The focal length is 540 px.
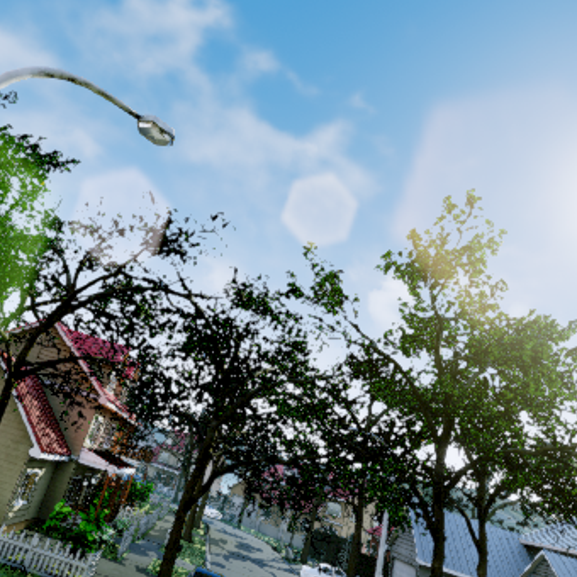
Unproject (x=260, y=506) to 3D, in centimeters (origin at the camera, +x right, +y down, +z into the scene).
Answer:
(-115, 739, 2023)

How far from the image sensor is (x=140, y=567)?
86.1 feet

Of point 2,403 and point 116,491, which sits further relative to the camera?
point 116,491

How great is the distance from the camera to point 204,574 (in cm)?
2191

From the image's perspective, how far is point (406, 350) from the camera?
26.8 metres

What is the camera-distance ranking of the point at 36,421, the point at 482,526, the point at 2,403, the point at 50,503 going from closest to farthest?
the point at 2,403, the point at 36,421, the point at 50,503, the point at 482,526

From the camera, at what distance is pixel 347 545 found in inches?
1936

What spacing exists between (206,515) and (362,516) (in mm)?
44692

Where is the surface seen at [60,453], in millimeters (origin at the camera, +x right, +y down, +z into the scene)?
(-10783, 7501, 25635)

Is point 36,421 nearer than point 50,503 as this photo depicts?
Yes

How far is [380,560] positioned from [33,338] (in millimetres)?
18850

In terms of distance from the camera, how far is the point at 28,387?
83.2 feet

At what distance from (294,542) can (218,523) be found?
9.50 meters

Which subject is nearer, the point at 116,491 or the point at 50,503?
the point at 50,503

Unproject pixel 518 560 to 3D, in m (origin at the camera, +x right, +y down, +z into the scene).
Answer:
(14.66, 17.30, 40.31)

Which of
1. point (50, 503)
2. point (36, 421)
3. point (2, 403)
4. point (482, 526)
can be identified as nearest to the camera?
point (2, 403)

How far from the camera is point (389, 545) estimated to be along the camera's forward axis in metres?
44.1

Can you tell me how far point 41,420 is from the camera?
25005 millimetres

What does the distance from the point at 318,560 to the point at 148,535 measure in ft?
82.7

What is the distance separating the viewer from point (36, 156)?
4193 cm

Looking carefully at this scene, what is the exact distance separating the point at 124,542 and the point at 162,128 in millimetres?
25260

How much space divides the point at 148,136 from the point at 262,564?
138 feet

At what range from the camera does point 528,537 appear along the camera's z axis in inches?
1647
